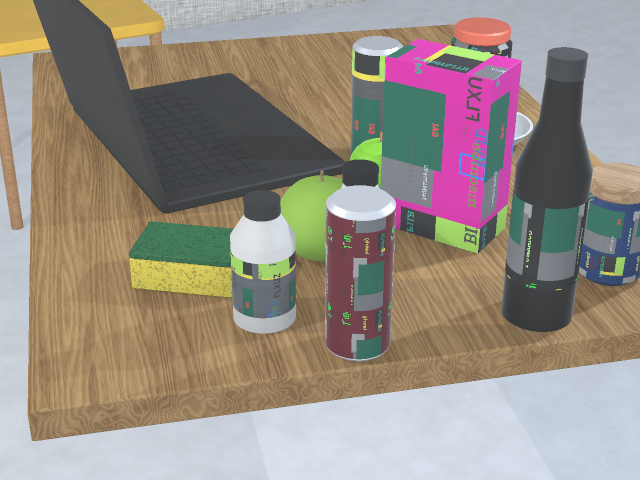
<question>Any idea how far the sponge located at column 182, row 259 is from the laptop located at column 180, row 121 in mm?</question>
<answer>Roughly 360 millimetres in a straight line.</answer>
<question>camera-to-pixel column 366, row 150 minus camera-to-bottle located at column 550, row 203 in mm?</question>
<answer>It's 242 millimetres farther away.</answer>
<question>In this image, is the box located at column 449, row 141 over 2000 millimetres away from the camera? (Y/N)</question>
<answer>N</answer>
<question>I want to know how far the sponge located at column 182, row 259 is from the camera. (Unit: mm)</question>
<answer>Looks like 929 millimetres.</answer>
<question>Estimate the camera's range to pixel column 442, row 150. (Unit: mm)</question>
<answer>Approximately 985 millimetres.</answer>
